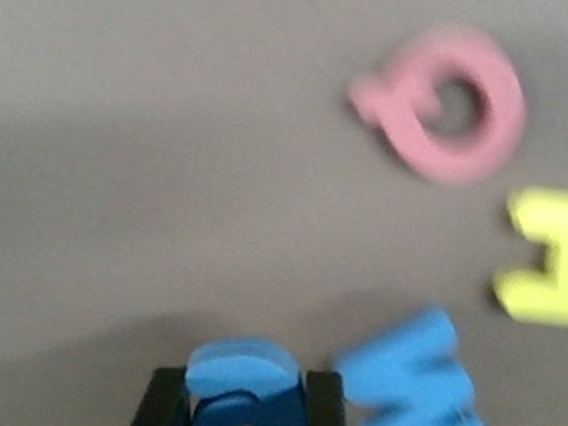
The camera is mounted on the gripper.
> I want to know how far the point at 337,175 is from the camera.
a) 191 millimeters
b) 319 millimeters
a
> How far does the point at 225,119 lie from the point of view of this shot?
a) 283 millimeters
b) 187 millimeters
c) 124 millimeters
b
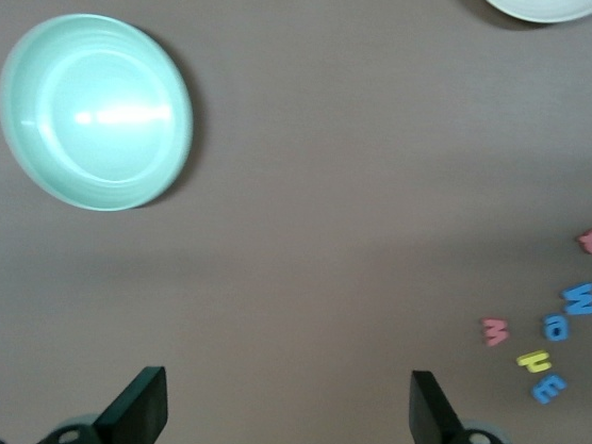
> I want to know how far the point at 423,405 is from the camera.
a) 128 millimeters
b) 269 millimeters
a
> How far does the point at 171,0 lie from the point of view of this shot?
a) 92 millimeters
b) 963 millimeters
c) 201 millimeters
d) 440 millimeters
d
